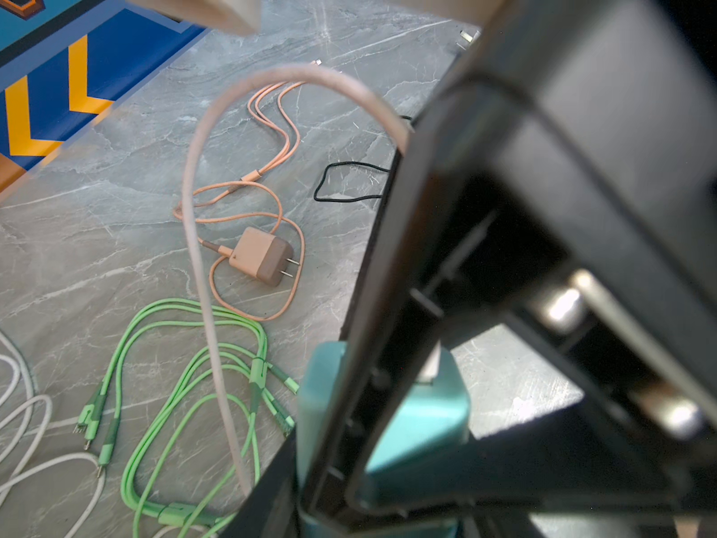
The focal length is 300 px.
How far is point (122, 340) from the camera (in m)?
0.277
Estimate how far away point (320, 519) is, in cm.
6.2
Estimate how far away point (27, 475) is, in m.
0.241
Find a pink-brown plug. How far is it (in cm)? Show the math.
Pixel: (260, 256)
Endpoints: (240, 270), (259, 229)
Apparent span = sqrt((259 - 240)^2 + (270 - 229)^2) = 45 px
Actual span: about 4.1 cm
Depth = focal length * actual span / apparent span = 300 * 4.1 / 45 = 27.3 cm
